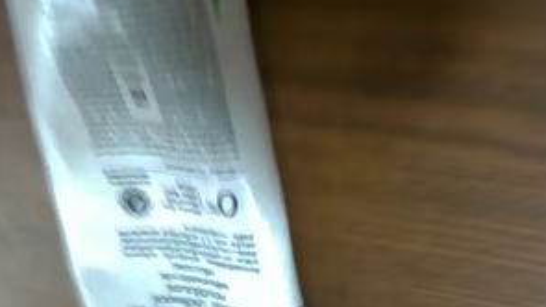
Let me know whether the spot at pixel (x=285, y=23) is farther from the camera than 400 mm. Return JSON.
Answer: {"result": false}
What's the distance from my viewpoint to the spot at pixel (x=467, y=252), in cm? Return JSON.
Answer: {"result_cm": 15.2}
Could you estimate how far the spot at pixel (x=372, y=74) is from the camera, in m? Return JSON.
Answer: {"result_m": 0.146}
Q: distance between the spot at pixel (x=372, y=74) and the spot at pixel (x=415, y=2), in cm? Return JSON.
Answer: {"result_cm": 1.9}
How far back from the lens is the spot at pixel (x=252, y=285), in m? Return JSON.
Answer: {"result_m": 0.172}
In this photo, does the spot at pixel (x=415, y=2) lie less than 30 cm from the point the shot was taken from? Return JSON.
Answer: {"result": true}
